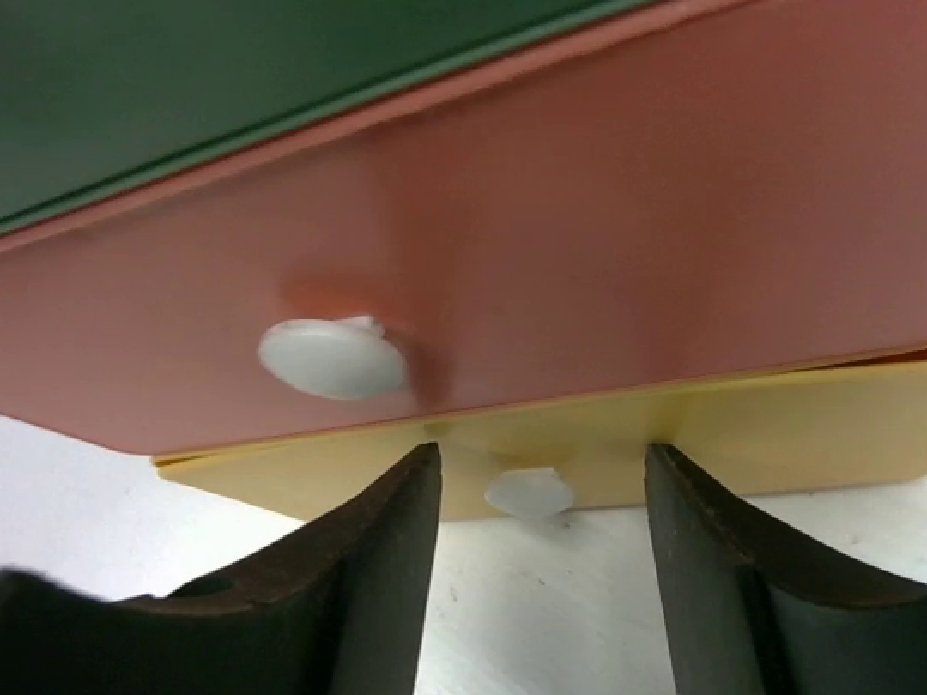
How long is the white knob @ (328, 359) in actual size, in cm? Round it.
2

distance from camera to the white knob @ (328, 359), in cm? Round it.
10

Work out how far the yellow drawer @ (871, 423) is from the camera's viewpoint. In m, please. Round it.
0.13

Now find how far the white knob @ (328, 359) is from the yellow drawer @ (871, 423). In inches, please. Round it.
4

